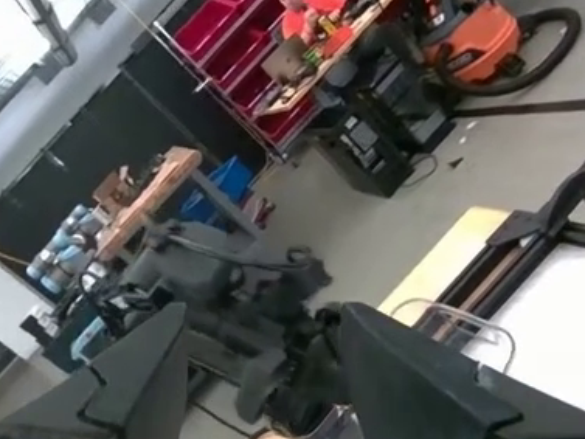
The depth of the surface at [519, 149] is 243 cm.
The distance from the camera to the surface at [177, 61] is 418 cm.
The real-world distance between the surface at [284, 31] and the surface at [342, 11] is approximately 36 cm.
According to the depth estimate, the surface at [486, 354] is 60 cm from the camera.
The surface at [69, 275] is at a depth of 242 cm.
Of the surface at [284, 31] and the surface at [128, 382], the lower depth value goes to the surface at [128, 382].
